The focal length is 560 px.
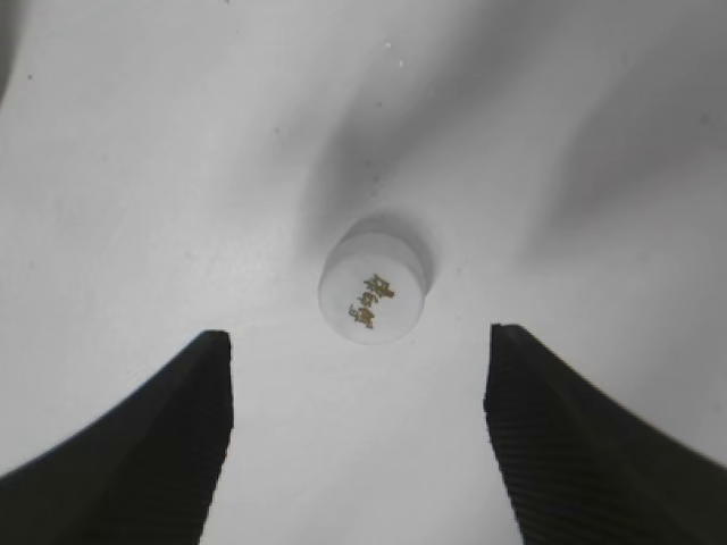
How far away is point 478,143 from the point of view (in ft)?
0.442

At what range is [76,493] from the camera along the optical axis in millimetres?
65

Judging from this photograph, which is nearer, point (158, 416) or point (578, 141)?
point (158, 416)

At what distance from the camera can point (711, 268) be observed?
13.6cm

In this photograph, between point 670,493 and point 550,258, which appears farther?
point 550,258

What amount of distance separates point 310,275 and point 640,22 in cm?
9.8

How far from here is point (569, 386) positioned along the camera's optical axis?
91mm

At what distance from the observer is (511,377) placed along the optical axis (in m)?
0.103

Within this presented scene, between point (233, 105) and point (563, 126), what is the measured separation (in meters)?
0.081

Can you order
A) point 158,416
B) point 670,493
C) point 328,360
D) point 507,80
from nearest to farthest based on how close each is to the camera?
1. point 670,493
2. point 158,416
3. point 507,80
4. point 328,360

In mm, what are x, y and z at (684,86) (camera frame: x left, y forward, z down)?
(-71, 125, -37)

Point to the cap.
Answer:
(374, 286)

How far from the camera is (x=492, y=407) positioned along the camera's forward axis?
4.60 inches

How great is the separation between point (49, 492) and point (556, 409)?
0.069 m

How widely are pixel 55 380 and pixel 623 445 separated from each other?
167 mm

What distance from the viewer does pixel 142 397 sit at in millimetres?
89

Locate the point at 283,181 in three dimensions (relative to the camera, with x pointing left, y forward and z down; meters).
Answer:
(0.022, 0.145, -0.018)

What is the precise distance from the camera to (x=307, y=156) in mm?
142
